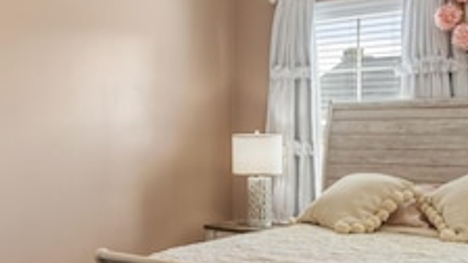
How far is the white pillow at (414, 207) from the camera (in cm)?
380.3
